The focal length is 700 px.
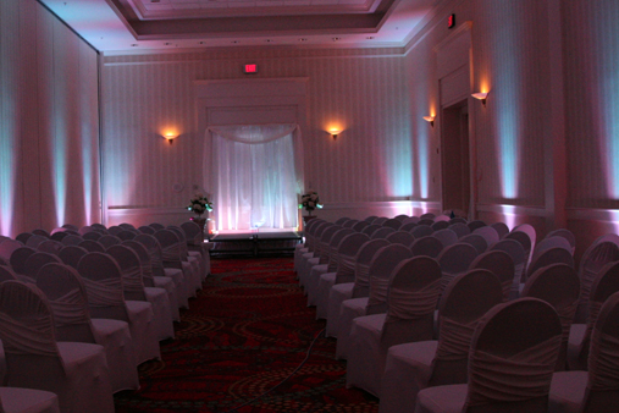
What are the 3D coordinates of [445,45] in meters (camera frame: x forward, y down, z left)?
(13.01, -2.92, -2.43)

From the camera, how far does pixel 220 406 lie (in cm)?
433

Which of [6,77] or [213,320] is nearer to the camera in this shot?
[213,320]

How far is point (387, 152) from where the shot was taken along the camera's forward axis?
16424 mm

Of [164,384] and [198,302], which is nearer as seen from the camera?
[164,384]

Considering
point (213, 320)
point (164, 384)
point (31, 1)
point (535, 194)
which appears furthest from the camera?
point (31, 1)

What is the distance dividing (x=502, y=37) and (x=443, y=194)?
430 cm

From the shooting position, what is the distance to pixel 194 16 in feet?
47.3

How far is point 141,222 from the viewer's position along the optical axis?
52.0ft

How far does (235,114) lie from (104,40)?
11.1ft

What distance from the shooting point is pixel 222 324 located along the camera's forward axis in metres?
7.15

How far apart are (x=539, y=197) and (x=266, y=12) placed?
758cm

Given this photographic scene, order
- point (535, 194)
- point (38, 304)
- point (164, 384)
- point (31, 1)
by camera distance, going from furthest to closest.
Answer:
point (31, 1) → point (535, 194) → point (164, 384) → point (38, 304)

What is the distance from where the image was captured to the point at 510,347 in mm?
2448

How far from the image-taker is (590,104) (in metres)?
7.66

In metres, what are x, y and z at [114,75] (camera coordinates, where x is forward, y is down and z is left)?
(15.81, -3.04, 4.54)

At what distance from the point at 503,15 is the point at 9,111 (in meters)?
7.09

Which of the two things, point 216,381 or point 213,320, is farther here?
point 213,320

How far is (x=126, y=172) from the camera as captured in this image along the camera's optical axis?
15.8 metres

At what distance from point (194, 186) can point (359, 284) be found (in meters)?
10.7

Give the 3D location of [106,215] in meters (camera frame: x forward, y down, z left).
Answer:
(15.75, 0.21, 4.68)

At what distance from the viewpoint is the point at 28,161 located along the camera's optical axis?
1054 centimetres

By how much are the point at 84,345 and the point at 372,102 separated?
13221mm
